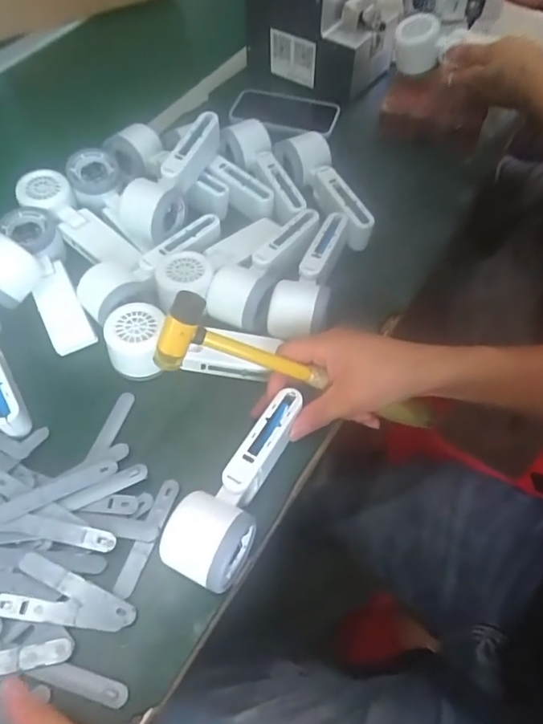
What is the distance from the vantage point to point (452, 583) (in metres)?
0.519

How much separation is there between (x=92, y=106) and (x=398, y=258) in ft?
2.547

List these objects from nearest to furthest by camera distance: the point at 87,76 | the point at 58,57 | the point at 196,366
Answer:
1. the point at 196,366
2. the point at 58,57
3. the point at 87,76

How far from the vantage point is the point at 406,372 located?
0.417 meters

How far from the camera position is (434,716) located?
1.478ft

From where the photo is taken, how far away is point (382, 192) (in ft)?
2.078

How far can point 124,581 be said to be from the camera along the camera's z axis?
15.15 inches

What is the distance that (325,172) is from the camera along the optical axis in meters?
0.580

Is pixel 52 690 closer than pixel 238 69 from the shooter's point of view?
Yes

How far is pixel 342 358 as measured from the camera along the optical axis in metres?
0.416

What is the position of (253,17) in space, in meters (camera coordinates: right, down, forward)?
(-0.025, -0.476, 0.702)

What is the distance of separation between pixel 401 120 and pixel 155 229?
356 millimetres

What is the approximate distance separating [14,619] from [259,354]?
0.860ft

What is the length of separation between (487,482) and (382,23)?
624 millimetres

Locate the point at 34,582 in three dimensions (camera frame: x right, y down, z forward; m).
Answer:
(-0.174, 0.162, 0.375)

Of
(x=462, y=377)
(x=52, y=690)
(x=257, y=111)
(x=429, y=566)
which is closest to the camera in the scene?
(x=52, y=690)

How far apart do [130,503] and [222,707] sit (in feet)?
0.807

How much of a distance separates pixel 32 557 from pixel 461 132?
2.141 ft

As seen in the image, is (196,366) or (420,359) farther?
(196,366)

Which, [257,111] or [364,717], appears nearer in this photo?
[364,717]

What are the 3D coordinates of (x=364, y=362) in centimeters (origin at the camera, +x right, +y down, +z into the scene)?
(7.6, 0.0, 41.5)

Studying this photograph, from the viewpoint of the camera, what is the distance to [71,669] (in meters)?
0.353

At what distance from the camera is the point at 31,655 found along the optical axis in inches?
13.94
